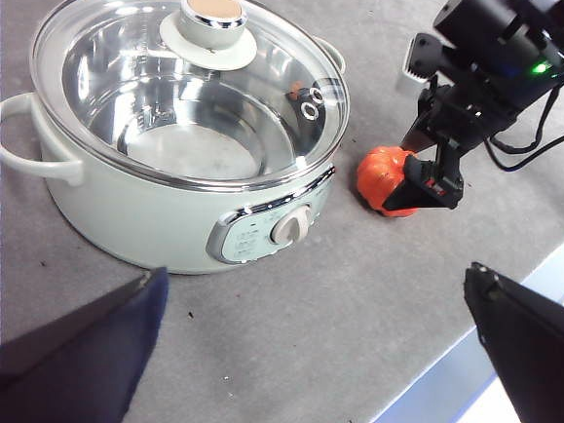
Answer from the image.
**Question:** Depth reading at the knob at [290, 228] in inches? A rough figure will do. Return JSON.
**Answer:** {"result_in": 14}

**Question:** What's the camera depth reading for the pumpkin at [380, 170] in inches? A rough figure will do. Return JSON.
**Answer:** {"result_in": 19}

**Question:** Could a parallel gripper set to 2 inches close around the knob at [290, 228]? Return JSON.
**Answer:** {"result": true}

